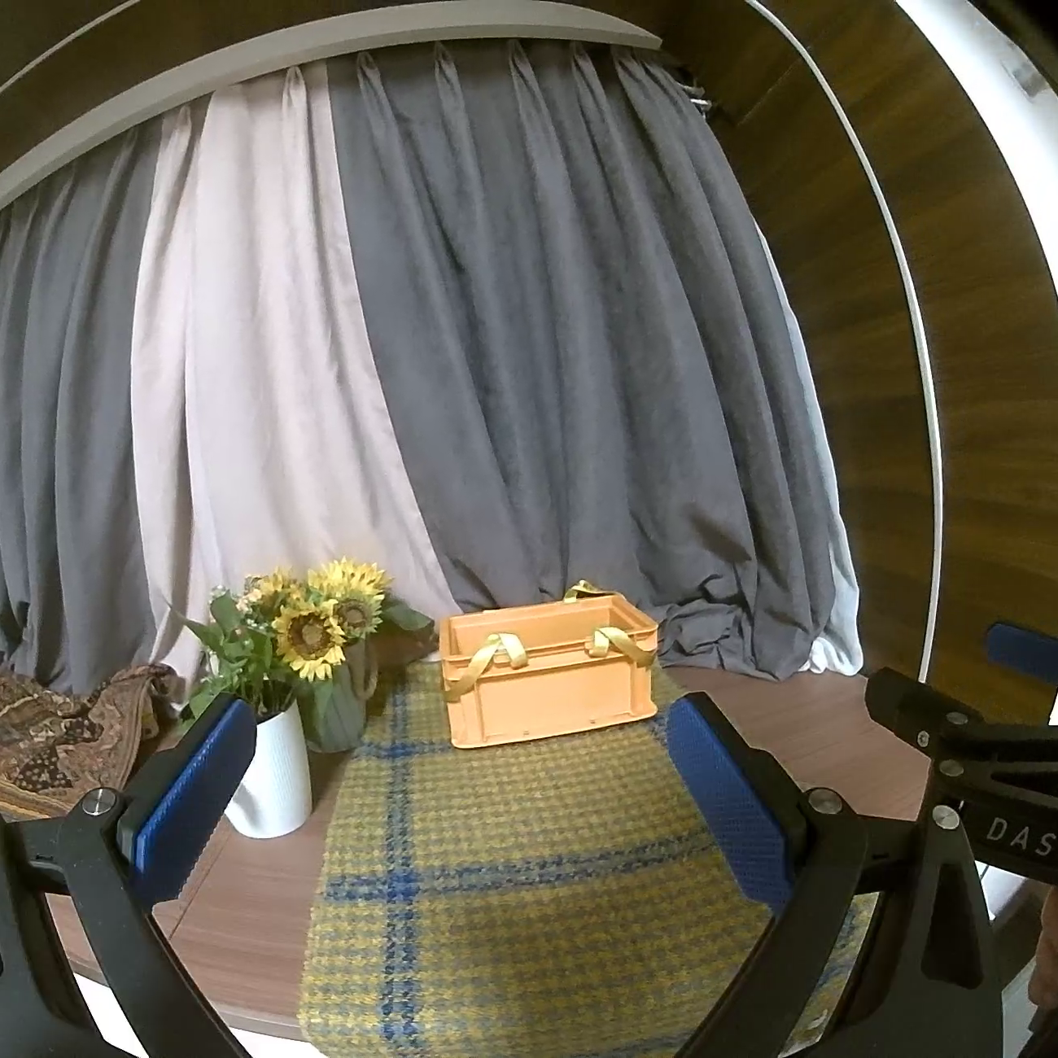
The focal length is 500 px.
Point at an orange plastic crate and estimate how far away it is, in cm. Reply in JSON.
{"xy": [549, 680], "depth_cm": 63.2}
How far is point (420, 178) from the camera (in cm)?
65.1
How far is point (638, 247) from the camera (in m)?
0.644
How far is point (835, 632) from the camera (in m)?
0.653
